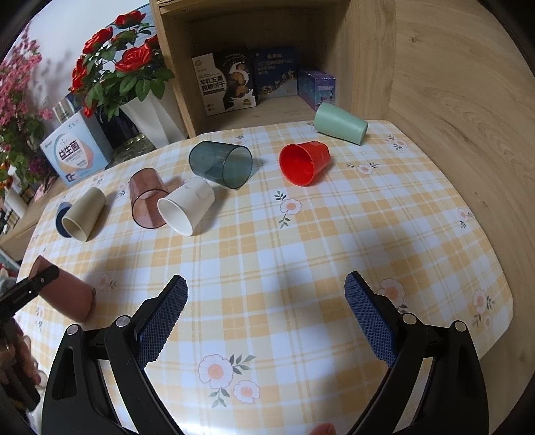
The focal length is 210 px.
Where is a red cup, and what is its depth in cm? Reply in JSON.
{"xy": [301, 162], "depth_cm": 33.6}
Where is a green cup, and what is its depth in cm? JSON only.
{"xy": [333, 121], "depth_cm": 37.8}
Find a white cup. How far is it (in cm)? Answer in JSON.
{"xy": [184, 206], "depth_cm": 25.2}
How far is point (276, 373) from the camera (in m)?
0.167
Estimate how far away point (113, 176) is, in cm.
44.7
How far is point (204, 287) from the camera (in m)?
0.238
